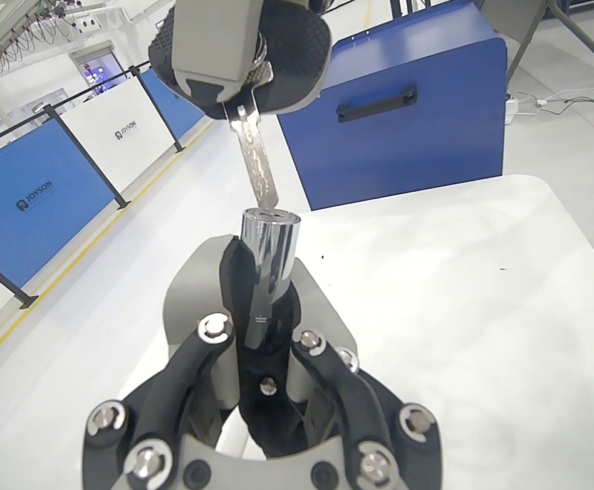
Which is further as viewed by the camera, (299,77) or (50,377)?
(50,377)

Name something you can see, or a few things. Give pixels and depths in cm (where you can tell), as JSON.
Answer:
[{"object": "table", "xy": [474, 317], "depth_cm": 37.5}, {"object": "keyhole", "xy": [272, 214], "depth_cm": 11.7}, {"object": "key", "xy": [255, 158]}, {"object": "lock", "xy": [269, 244], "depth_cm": 10.9}]

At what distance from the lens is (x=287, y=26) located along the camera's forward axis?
126mm

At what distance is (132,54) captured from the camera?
208.35 inches

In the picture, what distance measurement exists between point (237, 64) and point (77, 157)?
12.859 feet

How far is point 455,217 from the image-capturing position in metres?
0.524

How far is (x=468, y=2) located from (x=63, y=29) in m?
6.370

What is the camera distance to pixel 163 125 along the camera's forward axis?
4.204 meters

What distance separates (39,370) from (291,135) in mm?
2061

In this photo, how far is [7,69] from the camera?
3.967m

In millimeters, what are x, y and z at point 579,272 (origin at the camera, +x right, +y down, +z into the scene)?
(340, 33, 375)

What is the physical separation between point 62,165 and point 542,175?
394.2 centimetres

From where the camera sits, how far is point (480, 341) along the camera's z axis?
34.8cm

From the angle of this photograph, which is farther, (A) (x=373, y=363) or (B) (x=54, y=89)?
(B) (x=54, y=89)

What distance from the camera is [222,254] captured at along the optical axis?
113 mm

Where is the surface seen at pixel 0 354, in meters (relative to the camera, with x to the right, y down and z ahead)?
(-2.208, 0.811, 1.870)

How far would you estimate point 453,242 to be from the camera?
0.484m

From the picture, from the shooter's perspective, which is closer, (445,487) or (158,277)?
(445,487)
